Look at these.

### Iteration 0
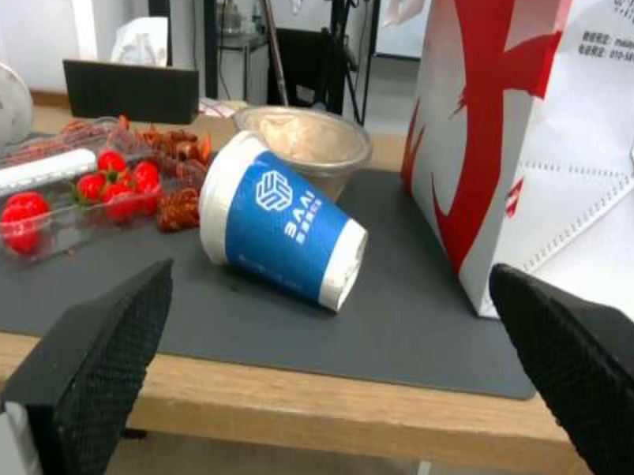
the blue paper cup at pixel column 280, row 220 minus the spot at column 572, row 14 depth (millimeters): 63
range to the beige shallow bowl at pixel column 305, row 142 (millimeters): 518
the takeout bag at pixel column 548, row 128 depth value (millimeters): 246
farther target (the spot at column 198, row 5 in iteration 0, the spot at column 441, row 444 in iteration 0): spot at column 198, row 5 in iteration 0

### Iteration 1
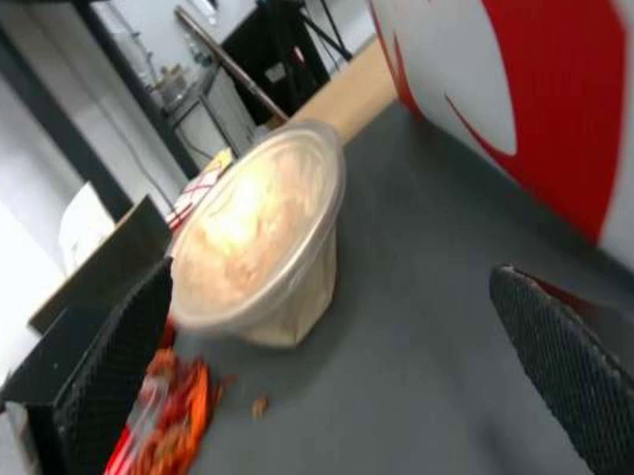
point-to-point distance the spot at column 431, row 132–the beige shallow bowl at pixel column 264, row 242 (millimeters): 168

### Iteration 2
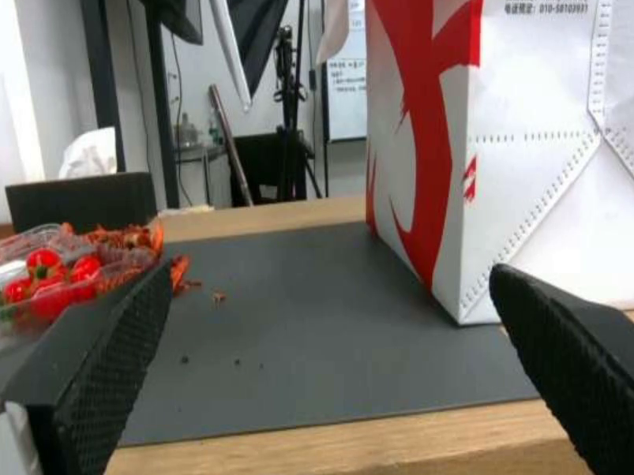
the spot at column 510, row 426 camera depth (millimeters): 190
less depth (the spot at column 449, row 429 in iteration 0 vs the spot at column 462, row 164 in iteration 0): spot at column 449, row 429 in iteration 0
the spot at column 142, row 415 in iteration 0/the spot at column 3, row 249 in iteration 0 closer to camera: spot at column 142, row 415 in iteration 0
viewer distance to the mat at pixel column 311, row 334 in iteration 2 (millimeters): 283
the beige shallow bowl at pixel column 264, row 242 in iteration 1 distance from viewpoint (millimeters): 361
